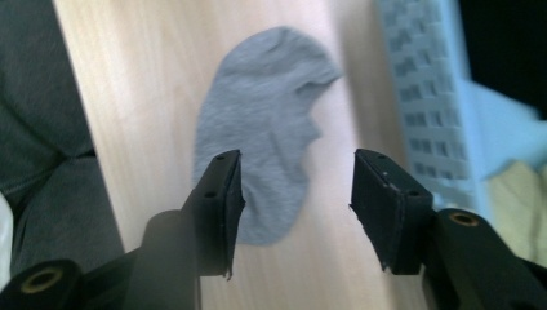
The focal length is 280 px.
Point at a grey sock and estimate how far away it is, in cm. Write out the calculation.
Location: (278, 70)
Endpoints: (200, 116), (305, 146)
Apparent size = √((305 − 200)² + (146 − 116)²) = 109 px
True size ≈ 7.6 cm
Depth = focal length × true size / apparent size = 280 × 7.6 / 109 = 19.5 cm
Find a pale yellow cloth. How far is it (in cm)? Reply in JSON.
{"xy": [517, 187], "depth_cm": 18.0}
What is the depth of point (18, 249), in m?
0.285
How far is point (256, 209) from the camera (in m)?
0.187
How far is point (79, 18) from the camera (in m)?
0.195
